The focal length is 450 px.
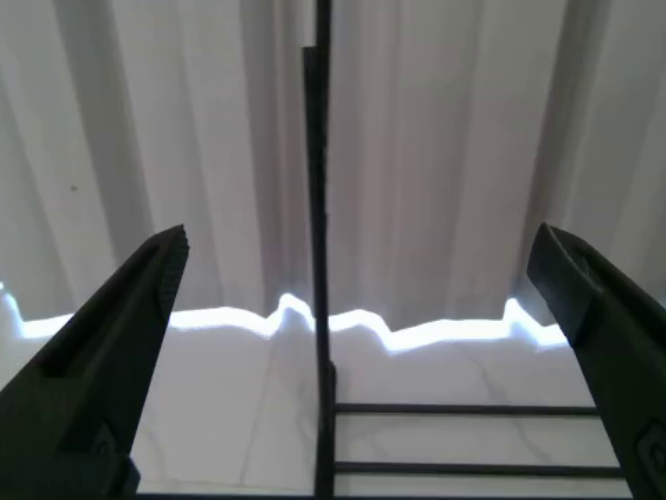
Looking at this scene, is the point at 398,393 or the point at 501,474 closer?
the point at 501,474

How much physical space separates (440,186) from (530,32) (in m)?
0.34

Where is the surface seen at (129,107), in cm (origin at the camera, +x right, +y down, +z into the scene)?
(-45.4, -31.7, 99.8)

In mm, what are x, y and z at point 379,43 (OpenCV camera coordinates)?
(92, -413, 912)

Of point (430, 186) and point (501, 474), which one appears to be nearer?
point (501, 474)

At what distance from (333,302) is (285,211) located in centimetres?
27.6

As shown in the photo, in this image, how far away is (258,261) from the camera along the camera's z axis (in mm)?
1155

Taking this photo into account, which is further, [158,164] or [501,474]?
[158,164]

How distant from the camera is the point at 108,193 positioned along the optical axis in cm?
107.6

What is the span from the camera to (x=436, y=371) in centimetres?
109.7

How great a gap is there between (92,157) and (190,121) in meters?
0.25

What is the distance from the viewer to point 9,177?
1045mm

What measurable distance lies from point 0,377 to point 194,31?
36.08 inches

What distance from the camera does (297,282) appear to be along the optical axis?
3.975ft

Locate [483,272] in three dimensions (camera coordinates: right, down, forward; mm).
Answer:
(370, 57, 1127)

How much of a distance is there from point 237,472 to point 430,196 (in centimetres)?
70.9

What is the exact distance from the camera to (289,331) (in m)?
1.20

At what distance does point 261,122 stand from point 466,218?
1.702 ft

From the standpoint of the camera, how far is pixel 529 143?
977 millimetres

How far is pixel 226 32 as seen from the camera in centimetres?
90.8

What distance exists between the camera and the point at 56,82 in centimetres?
93.9
